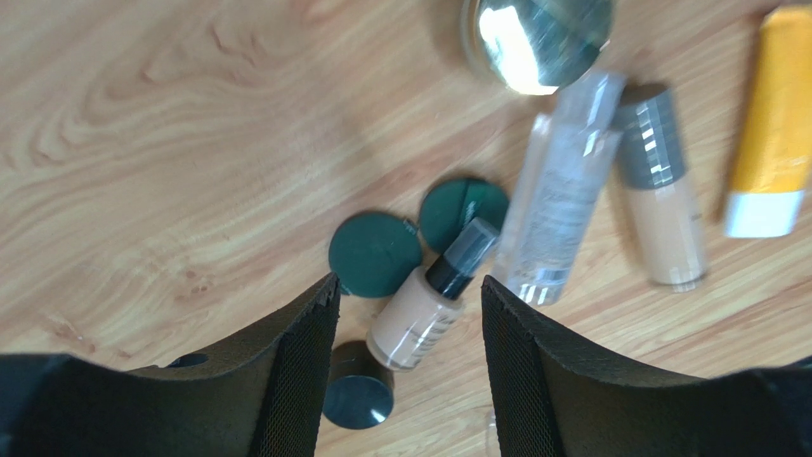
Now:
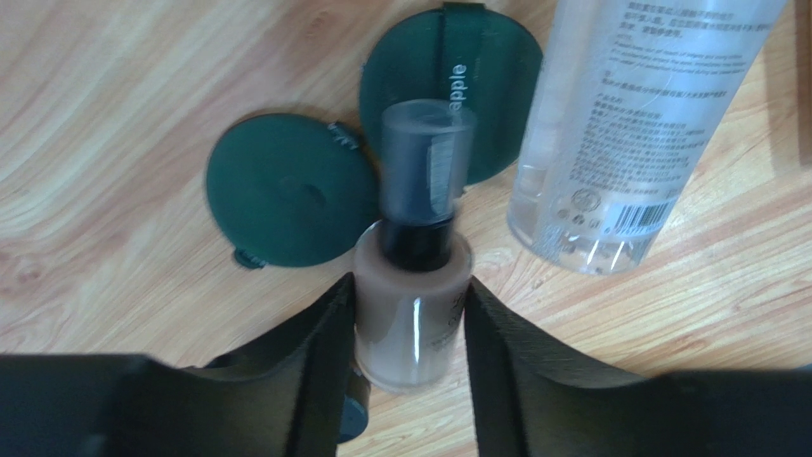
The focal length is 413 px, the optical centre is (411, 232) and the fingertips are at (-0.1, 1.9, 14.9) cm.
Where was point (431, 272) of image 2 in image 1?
[456, 301]
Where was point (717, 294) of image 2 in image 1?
[613, 344]
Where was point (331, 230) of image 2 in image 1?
[393, 276]
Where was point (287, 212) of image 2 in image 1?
[371, 264]
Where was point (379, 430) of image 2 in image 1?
[383, 444]
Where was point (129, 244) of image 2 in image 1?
[269, 275]
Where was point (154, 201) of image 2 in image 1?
[294, 251]
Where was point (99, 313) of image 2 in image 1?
[229, 319]
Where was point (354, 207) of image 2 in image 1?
[406, 265]
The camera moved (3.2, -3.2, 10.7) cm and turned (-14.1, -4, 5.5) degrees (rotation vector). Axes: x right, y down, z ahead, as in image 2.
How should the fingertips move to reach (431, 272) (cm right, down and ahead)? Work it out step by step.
Match in image 1: (456, 301)
Lens distortion: small
Without the rotation = (456, 301) rotated by (14.1, 4, -5.5) degrees = (487, 193)
Parallax in y = 193 - 272 = -79 px
Pixels from centre = 193 - 232 = -39 px
Depth = (focal length * move down - pixels from centre * move ahead) / parallax = (413 * (-3.2) - (-39) * 10.7) / (-79) = (-1321.6 - (-417.3)) / (-79) = -904.3 / (-79) = 11.4 cm
Right of the camera = (x - centre x) * depth / focal length = (431 - 411) * 11.4 / 413 = 0.6 cm
Down from the camera = (y - centre y) * depth / focal length = (272 - 232) * 11.4 / 413 = 1.1 cm
Offset = (right, down, depth) - fingertips = (0.6, 1.1, 11.4) - (-0.1, 1.9, 14.9) = (0.7, -0.8, -3.5) cm
Is that point where the fingertips would close? no
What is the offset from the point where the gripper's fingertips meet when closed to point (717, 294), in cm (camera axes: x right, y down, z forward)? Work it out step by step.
Match in image 1: (613, 344)
Lens distortion: small
Without the rotation = (613, 344) rotated by (14.1, 4, -5.5) degrees = (648, 221)
Parallax in y = 221 - 294 = -73 px
Pixels from centre = 221 - 232 = -11 px
Depth = (focal length * move down - pixels from centre * move ahead) / parallax = (413 * (-3.2) - (-11) * 10.7) / (-73) = (-1321.6 - (-117.7)) / (-73) = -1203.9 / (-73) = 16.5 cm
Right of the camera: about 12.4 cm
Down from the camera: about 2.5 cm
Offset = (right, down, depth) - fingertips = (12.4, 2.5, 16.5) - (-0.1, 1.9, 14.9) = (12.5, 0.6, 1.6) cm
Is that point where the fingertips would close? no
